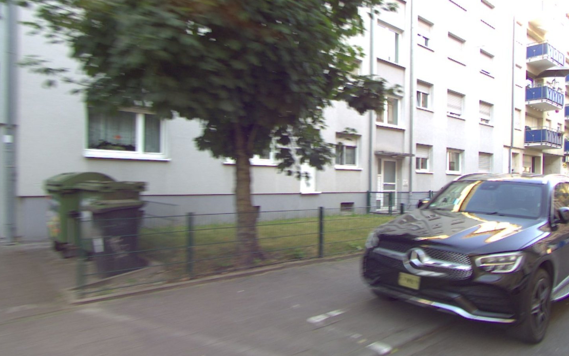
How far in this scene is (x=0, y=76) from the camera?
7.95m

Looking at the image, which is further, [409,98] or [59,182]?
[409,98]

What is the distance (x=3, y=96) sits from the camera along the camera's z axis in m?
8.01

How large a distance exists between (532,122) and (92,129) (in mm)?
29138

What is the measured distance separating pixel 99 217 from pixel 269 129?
273 centimetres

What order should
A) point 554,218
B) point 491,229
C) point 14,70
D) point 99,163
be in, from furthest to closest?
point 99,163 > point 14,70 > point 554,218 > point 491,229

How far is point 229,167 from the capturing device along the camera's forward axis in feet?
37.3

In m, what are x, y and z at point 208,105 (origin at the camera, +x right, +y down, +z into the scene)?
(-0.92, -0.84, 4.74)

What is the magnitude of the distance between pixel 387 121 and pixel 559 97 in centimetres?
1804

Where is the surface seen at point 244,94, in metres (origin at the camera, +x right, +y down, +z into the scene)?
(-0.53, -1.08, 5.30)

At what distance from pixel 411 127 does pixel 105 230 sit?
48.6ft

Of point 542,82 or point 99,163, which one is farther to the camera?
point 542,82

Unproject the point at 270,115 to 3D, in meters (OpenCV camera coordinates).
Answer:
(-0.21, -0.92, 5.98)

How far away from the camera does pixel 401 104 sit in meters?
17.2

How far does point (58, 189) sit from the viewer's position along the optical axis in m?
6.63

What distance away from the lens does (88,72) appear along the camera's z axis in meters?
5.96

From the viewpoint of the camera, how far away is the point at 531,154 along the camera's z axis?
2801 centimetres

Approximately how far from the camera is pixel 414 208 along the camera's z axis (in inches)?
207

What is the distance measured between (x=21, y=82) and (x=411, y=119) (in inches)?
564

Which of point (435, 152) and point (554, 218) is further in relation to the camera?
point (435, 152)

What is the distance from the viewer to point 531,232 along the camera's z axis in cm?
386

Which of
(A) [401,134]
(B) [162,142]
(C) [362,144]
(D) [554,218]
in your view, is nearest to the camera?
(D) [554,218]

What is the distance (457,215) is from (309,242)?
3.59 metres
